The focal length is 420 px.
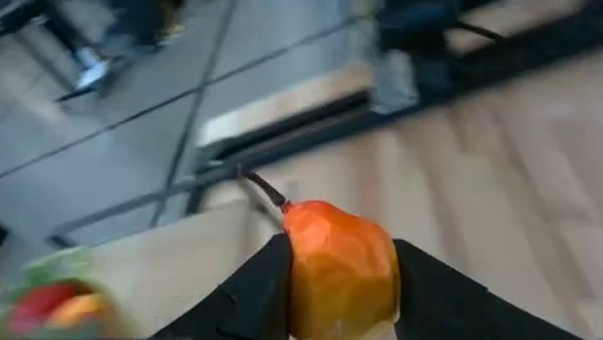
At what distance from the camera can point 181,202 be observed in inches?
24.63

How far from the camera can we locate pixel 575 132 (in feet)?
1.333

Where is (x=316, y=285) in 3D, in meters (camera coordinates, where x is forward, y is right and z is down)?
(0.088, 0.003, 0.025)

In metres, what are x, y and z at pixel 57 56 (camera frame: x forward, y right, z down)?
(4.141, -2.430, -1.129)

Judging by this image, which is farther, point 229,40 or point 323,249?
point 229,40

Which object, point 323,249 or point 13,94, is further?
point 13,94

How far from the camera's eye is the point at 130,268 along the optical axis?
342 millimetres

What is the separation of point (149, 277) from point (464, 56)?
458 millimetres

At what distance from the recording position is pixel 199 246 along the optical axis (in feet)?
1.054

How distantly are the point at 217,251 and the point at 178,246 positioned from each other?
4.2 centimetres

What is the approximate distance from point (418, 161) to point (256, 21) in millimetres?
3403

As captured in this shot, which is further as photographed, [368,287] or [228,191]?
[228,191]

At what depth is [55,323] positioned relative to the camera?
8.47 inches

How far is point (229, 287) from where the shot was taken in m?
0.076

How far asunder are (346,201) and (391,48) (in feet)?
0.602

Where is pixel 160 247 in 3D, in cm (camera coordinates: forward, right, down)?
(34.2, -11.7, 6.4)

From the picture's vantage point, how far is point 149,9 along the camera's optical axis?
13.687ft

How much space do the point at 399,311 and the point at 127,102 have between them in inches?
154.81

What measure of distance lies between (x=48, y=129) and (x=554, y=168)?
15.206 feet

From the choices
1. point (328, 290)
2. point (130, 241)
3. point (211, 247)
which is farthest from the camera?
point (130, 241)

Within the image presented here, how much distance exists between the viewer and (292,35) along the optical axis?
10.110ft

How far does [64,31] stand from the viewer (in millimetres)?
3956

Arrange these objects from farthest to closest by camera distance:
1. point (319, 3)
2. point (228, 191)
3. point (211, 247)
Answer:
point (319, 3)
point (228, 191)
point (211, 247)
